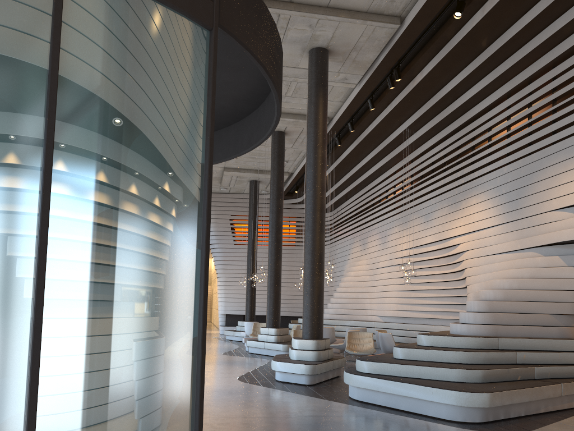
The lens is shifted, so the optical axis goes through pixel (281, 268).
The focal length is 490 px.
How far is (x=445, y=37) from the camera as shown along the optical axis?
27.9 ft

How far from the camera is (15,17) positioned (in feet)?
5.17

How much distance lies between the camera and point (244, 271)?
2159 centimetres

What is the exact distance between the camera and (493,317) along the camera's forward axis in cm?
735

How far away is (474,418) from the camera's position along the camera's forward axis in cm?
559

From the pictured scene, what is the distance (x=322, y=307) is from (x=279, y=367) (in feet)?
4.33

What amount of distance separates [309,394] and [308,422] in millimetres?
1861

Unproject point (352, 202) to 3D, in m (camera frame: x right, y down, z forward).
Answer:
(2.64, -2.44, 18.21)

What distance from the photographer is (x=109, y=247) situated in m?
1.70

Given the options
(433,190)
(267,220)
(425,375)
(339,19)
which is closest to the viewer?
(425,375)

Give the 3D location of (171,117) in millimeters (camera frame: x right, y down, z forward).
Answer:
(-420, -580, 1894)

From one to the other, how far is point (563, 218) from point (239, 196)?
15380 mm

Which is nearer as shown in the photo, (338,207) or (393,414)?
(393,414)

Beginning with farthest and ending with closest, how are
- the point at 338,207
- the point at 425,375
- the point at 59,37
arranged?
the point at 338,207 → the point at 425,375 → the point at 59,37

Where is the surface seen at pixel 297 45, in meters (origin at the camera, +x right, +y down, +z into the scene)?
(0.29, -4.07, 8.99)

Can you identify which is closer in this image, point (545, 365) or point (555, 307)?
point (545, 365)

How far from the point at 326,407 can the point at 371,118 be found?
8228 millimetres

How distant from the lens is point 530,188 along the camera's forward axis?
8.28 m

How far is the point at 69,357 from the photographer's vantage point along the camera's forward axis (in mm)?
1606

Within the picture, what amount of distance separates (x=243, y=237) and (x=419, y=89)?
1378 cm

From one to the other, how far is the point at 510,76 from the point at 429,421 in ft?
21.0

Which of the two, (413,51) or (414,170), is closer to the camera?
(413,51)

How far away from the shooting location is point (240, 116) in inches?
152
